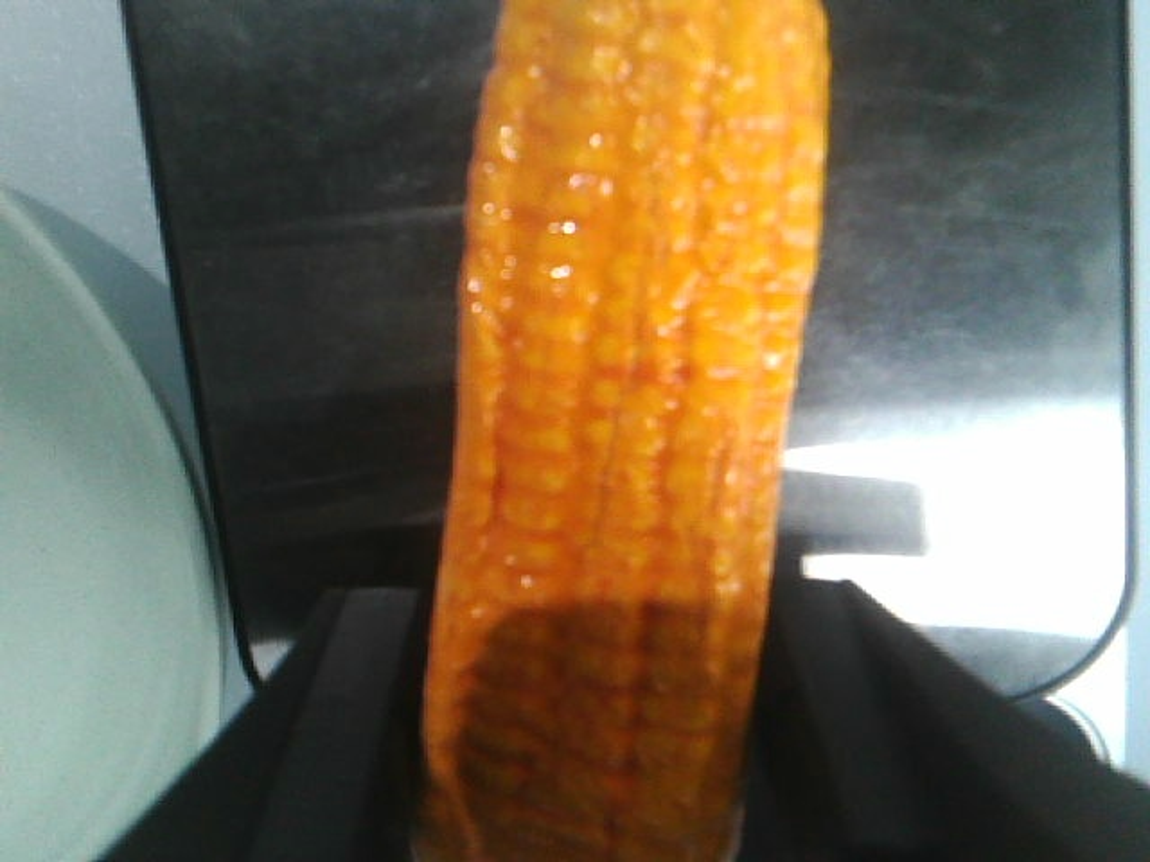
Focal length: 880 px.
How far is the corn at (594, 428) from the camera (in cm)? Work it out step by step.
True span ≈ 3.5 cm
Opposite edges: (459, 417), (780, 444)
Apparent span = √((780 − 459)² + (444 − 417)²) = 322 px
Distance = focal length × true span ÷ apparent span = 880 × 3.5 ÷ 322 = 9.6 cm
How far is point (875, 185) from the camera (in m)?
0.125
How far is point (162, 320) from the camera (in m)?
0.161
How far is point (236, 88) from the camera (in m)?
0.125
